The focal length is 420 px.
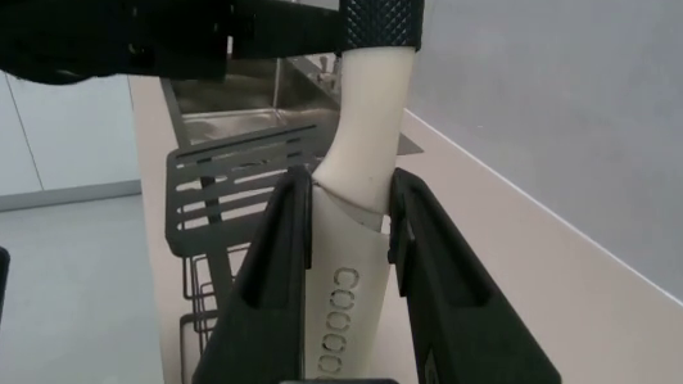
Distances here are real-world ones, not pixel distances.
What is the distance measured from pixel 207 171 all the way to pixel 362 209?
0.634 feet

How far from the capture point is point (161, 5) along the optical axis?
0.156 meters

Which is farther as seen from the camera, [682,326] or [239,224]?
[682,326]

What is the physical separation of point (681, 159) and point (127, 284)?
1480mm

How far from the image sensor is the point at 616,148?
0.583m

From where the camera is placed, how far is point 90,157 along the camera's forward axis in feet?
5.443

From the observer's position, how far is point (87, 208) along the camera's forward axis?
1.732 metres

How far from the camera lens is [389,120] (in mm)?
105

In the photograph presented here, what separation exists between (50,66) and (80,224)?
1.783m

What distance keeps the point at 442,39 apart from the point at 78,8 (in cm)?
81.8

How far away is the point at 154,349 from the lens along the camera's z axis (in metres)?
1.202

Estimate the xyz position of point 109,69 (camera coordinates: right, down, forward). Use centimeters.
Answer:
(-9.1, -4.8, 15.9)

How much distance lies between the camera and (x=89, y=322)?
4.168ft

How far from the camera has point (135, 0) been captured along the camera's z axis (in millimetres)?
150

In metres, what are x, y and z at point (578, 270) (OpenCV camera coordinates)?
(0.283, 0.094, 0.516)

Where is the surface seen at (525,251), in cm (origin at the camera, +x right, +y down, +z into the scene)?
(23.0, 7.4, 53.6)

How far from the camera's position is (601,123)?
0.598m

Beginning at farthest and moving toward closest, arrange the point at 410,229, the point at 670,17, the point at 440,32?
the point at 440,32 > the point at 670,17 > the point at 410,229

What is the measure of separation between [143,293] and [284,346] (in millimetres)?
1488

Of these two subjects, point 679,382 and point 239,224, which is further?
point 679,382

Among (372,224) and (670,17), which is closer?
(372,224)

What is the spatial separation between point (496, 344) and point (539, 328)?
0.426 meters

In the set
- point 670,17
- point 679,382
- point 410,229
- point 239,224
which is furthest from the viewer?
point 670,17
